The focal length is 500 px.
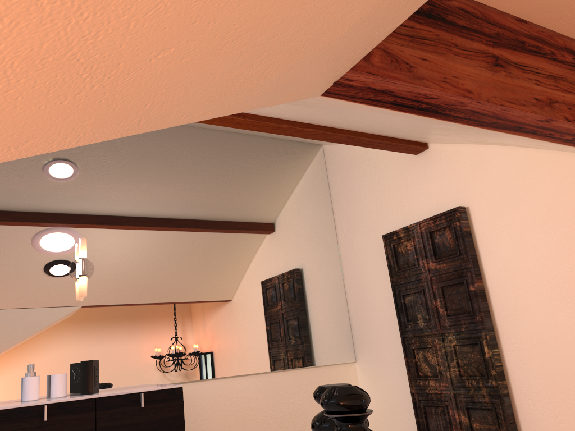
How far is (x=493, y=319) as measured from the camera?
8.30 feet

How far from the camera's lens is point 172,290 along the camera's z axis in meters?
2.99

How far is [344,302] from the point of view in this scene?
3582 mm

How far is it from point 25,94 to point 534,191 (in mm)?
2376

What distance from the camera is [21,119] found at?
0.47m

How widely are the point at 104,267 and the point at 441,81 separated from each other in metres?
2.19

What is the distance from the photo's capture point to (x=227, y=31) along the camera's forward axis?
55 centimetres

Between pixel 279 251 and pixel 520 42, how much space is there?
216 cm

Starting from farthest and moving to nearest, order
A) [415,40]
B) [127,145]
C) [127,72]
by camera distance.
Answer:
[127,145]
[415,40]
[127,72]

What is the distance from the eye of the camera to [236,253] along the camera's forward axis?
10.7 feet

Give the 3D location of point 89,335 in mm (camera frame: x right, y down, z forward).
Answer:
(-1076, 542, 2698)

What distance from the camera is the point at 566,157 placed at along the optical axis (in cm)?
223

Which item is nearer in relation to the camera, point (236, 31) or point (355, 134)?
point (236, 31)

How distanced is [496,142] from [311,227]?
5.17 feet

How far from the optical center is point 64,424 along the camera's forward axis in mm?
2223

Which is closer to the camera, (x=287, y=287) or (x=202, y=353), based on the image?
(x=202, y=353)

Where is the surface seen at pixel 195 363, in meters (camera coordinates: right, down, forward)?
(-0.54, 0.76, 2.94)

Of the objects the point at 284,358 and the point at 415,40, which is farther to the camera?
the point at 284,358

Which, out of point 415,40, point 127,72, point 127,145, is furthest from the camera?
point 127,145

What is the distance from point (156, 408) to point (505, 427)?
1694 millimetres

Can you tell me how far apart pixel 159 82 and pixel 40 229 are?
8.11ft

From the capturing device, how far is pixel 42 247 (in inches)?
107

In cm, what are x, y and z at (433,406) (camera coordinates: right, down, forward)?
(82, 96, 280)
